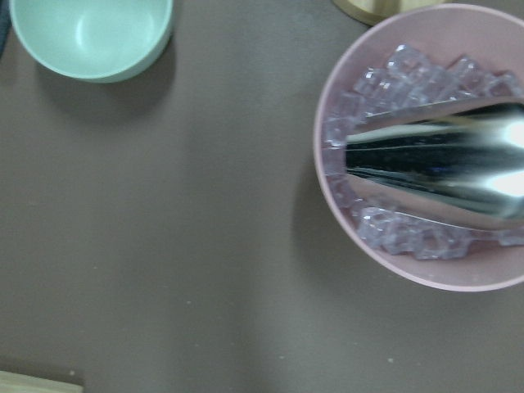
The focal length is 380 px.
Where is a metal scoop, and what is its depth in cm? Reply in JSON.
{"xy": [443, 163], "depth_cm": 24.9}
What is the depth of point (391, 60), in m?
0.304
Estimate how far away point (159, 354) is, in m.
0.349
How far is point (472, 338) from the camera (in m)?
0.345
